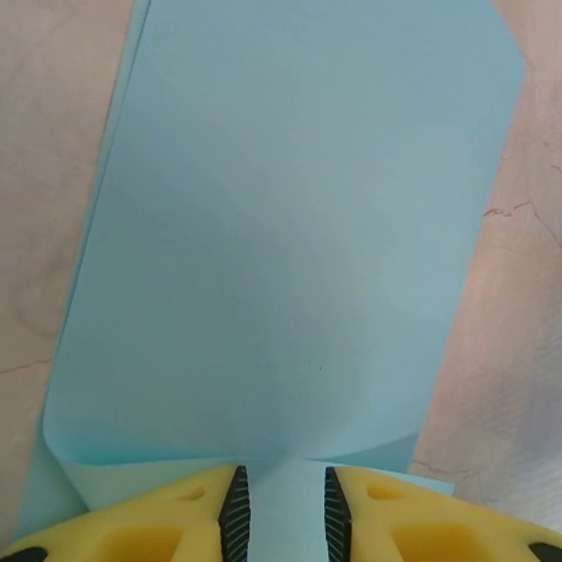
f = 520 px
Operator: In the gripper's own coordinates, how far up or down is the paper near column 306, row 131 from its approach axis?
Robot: up 5.9 cm
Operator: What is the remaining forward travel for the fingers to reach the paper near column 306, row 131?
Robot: approximately 2.3 cm
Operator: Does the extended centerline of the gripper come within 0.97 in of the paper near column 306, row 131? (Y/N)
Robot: N
